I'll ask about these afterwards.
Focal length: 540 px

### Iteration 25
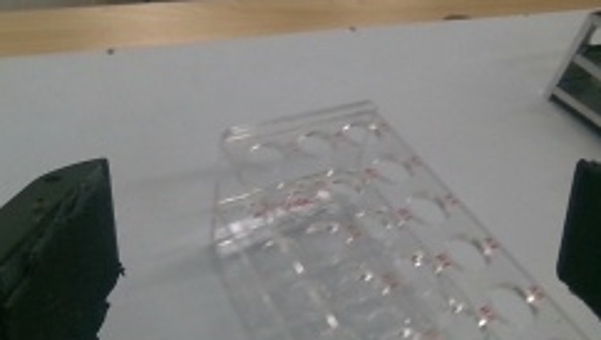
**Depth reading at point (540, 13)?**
60.4 centimeters.

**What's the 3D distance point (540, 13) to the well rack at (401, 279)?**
51.7 centimeters.


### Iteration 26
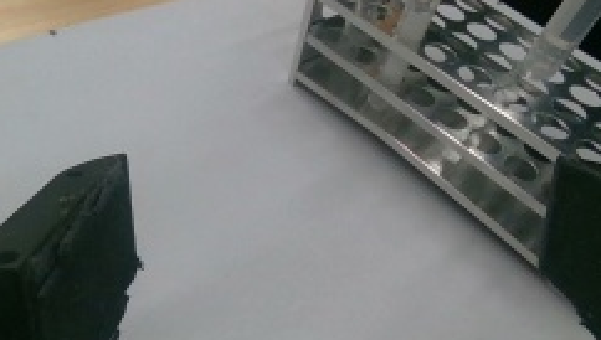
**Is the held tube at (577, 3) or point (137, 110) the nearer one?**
The held tube at (577, 3).


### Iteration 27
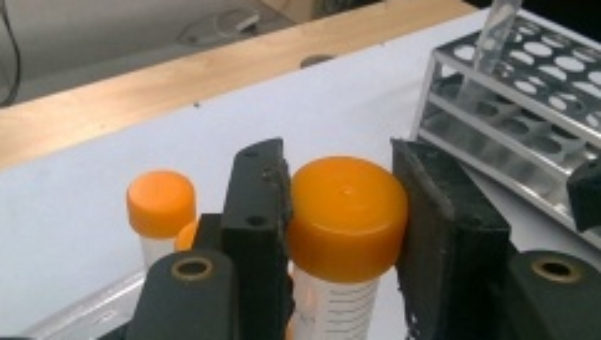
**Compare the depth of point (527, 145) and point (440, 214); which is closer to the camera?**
Point (440, 214).

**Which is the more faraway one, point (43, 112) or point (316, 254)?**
Point (43, 112).

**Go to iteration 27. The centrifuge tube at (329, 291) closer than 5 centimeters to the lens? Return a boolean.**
False

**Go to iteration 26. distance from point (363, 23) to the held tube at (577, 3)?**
12.2 centimeters.

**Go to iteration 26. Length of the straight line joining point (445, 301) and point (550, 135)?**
9.8 centimeters.

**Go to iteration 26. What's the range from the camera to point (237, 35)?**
40.3 centimeters.

